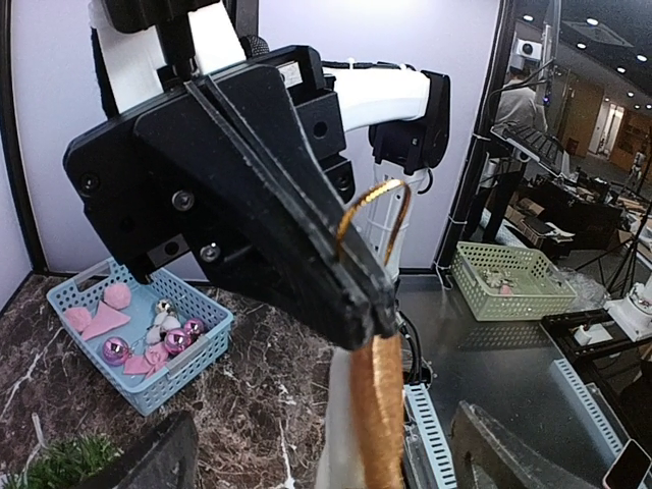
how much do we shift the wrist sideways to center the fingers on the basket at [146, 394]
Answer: It comes to 9.3 inches left.
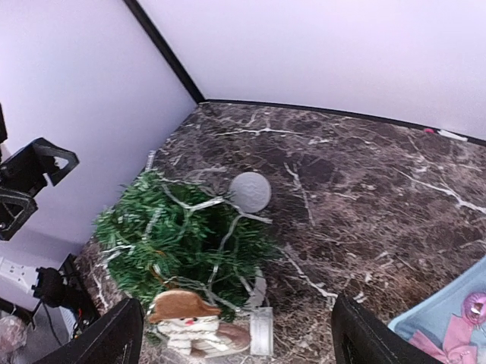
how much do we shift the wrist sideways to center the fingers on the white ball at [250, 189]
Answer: It comes to 0.6 inches right.
